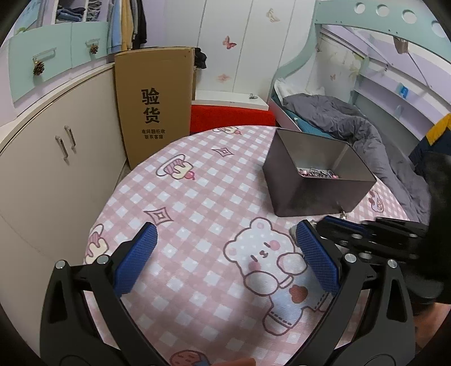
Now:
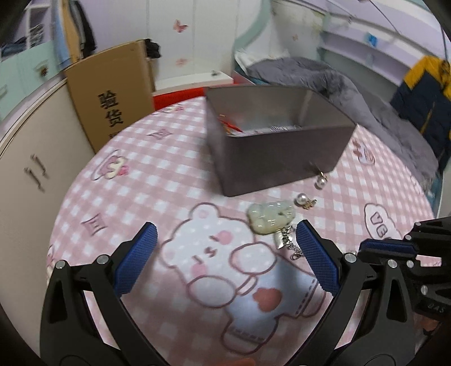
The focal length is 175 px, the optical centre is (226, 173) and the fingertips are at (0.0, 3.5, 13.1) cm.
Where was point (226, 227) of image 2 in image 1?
[276, 238]
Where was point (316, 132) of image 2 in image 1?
[348, 182]
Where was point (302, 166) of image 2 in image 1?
[333, 204]
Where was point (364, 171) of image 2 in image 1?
[374, 216]
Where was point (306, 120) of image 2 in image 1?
[338, 168]
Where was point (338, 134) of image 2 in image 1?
[363, 187]
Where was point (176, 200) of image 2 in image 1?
[239, 211]
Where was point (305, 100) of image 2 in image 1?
[341, 153]
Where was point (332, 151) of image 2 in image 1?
[355, 198]
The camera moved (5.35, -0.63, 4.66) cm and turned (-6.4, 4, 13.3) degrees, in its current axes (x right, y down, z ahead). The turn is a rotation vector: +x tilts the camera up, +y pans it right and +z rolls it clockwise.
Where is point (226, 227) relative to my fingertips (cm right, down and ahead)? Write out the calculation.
Match in image 1: (276, 238)
Lens distortion: too large to triangulate
Estimated depth ≈ 13.7 cm
Right of the camera ≈ -0.1 cm
Down from the camera ≈ 4.4 cm
From the fingertips = (right, down, depth) - fingertips = (-0.1, 4.4, 13.7) - (0.0, 3.5, 13.1) = (-0.1, 0.9, 0.6) cm
Between the fingers? maybe
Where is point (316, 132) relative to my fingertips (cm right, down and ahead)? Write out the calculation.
Match in image 1: (348, 182)
Lens distortion: too large to triangulate
Estimated depth ≈ 12.3 cm
Right of the camera ≈ 7.2 cm
Down from the camera ≈ -3.3 cm
From the fingertips = (right, down, depth) - fingertips = (7.2, -3.3, 12.3) - (0.0, 3.5, 13.1) = (7.2, -6.8, -0.8) cm
Between the fingers? no
